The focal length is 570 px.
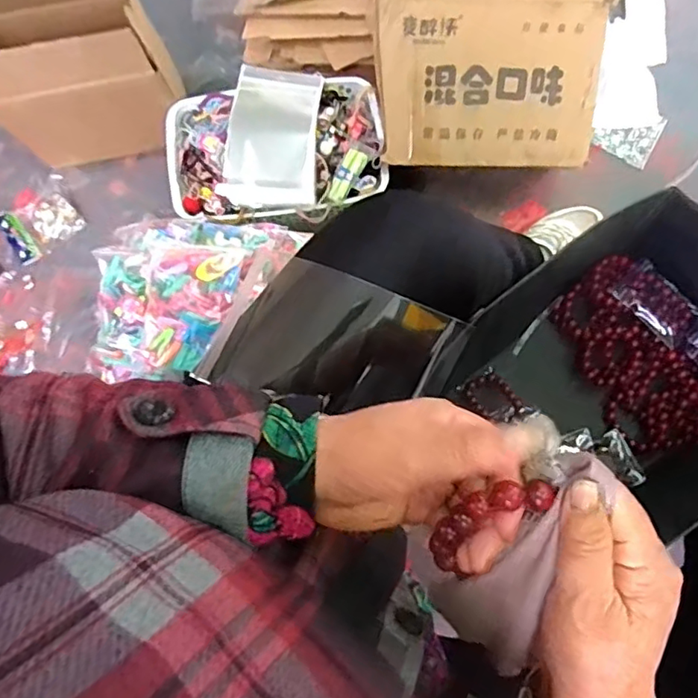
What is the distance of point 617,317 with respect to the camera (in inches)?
31.29

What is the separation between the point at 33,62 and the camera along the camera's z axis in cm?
73.4

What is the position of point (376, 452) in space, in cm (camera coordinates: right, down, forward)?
(1.4, 4.7, 25.7)

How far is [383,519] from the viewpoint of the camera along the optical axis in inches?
11.94

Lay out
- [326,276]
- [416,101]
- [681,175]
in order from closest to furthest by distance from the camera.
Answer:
1. [326,276]
2. [416,101]
3. [681,175]

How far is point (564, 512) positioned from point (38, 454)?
249mm

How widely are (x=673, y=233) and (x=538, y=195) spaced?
0.729 ft

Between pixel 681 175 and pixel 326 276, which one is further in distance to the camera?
pixel 681 175

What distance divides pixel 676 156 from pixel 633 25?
9.22 inches

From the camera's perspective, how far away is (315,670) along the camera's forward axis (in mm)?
229

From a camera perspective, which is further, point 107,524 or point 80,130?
point 80,130

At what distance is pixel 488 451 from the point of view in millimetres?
242

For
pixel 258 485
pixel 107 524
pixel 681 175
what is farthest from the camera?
pixel 681 175

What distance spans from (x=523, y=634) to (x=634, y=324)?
2.055 feet

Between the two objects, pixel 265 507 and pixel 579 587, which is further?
pixel 265 507

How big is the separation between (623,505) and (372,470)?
11.8 cm

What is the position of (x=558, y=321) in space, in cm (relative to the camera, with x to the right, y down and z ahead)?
(31.0, -4.1, 81.7)

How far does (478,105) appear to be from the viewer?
2.396 feet

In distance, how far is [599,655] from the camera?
0.24 meters

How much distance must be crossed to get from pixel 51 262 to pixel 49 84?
0.862 feet

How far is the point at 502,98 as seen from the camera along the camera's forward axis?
72.5cm

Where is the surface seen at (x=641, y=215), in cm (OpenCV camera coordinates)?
(37.7, -17.0, 70.5)

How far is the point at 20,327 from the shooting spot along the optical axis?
2.976ft
